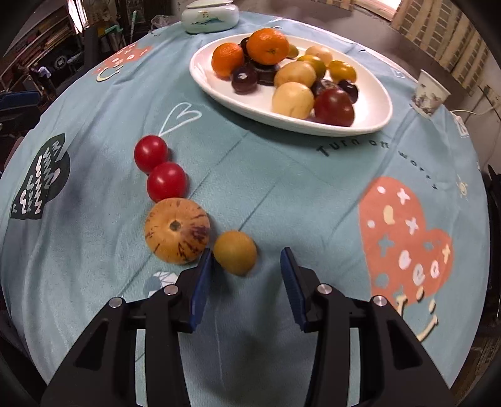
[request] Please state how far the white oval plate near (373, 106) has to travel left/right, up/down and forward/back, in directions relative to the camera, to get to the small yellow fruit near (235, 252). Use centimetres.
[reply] 16.2 cm left; 14.9 cm down; 7.1 cm back
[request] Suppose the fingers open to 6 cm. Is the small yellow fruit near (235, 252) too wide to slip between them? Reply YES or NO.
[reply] NO
